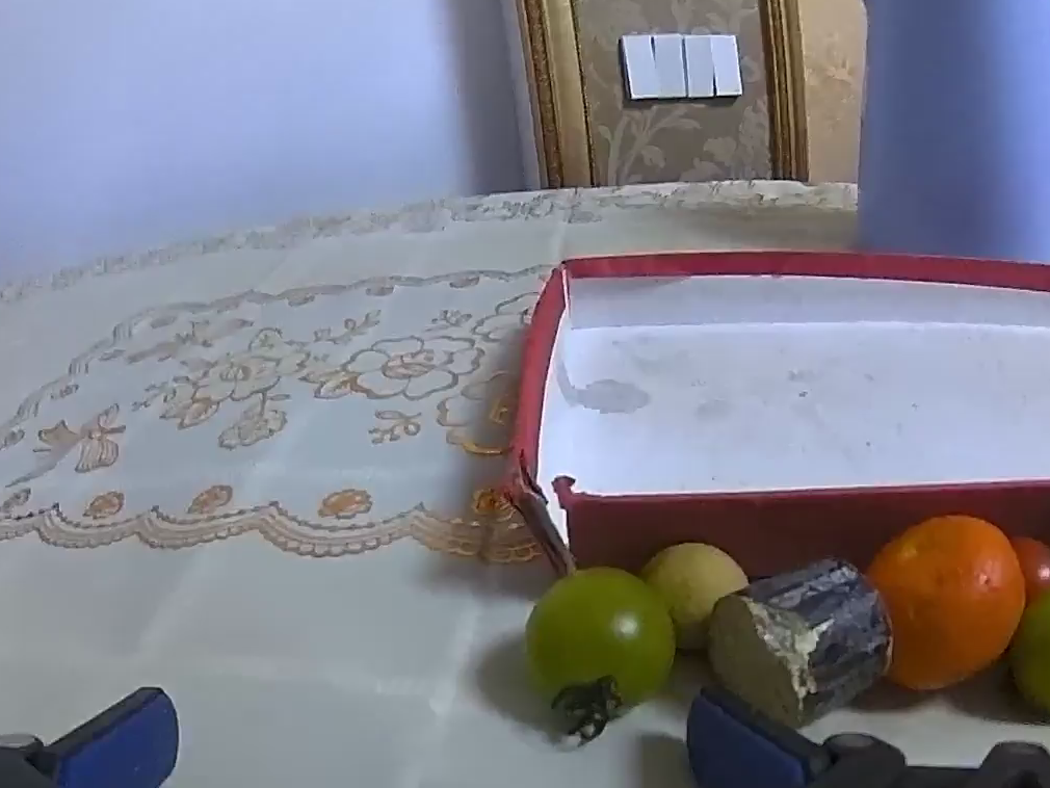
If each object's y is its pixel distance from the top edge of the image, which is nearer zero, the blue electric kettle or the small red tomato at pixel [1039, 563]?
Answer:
The blue electric kettle.
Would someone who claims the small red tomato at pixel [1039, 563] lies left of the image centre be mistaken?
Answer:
Yes.
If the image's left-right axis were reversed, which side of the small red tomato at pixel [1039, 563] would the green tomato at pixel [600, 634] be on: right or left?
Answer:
Right.
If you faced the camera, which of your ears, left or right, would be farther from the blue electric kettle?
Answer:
Right.
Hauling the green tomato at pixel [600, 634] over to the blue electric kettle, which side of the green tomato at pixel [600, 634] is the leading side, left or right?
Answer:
Right.
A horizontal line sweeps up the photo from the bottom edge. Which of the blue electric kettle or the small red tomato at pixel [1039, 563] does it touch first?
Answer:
The small red tomato.
